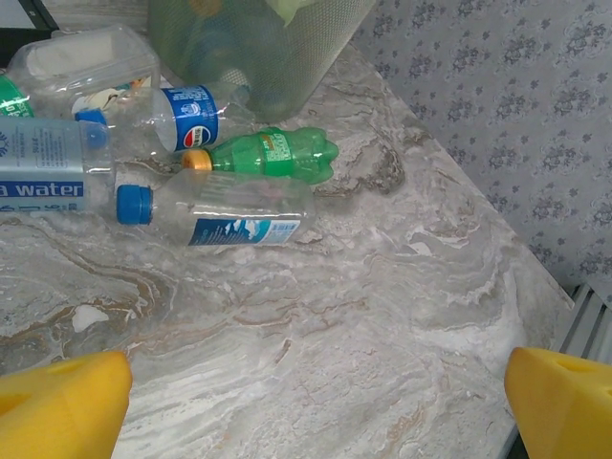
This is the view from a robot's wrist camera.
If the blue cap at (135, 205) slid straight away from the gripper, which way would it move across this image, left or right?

Left.

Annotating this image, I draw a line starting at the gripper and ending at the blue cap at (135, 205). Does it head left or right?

Left.

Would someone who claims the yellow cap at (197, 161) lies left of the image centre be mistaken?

No.

